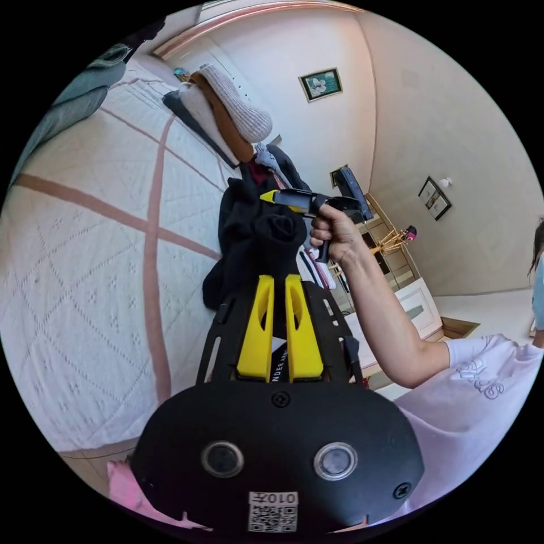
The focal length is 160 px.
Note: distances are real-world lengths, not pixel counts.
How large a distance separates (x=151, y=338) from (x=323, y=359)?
105 mm

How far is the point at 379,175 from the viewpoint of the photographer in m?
2.682

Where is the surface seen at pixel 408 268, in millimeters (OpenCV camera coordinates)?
(3249, -239, 3009)

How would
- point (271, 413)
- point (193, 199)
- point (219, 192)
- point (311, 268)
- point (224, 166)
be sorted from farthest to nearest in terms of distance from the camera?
point (311, 268)
point (224, 166)
point (219, 192)
point (193, 199)
point (271, 413)

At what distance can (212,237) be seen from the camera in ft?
0.623

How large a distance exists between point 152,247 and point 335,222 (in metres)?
0.240

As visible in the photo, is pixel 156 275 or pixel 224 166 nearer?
pixel 156 275

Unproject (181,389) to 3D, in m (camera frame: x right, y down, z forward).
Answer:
(-0.069, 0.084, 0.090)

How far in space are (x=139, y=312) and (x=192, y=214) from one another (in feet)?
0.444

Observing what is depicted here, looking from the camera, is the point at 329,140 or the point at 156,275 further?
the point at 329,140

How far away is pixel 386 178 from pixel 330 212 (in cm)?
384.8

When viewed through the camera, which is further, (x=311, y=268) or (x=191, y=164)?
(x=311, y=268)

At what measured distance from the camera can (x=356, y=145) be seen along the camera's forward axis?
2084mm

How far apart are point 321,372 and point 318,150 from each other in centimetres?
306.7

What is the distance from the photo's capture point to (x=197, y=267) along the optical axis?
0.485 feet

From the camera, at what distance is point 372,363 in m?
1.908

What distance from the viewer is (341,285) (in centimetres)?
366.8

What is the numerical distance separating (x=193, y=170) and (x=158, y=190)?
5.47 inches

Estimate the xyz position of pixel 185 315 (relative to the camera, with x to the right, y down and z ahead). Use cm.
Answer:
(-7.2, 3.0, 11.5)

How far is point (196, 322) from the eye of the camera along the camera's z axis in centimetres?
12.4

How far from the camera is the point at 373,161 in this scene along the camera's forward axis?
254.4 cm

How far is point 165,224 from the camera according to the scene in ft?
0.406

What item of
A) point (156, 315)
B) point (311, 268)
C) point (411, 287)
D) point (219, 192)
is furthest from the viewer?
point (411, 287)
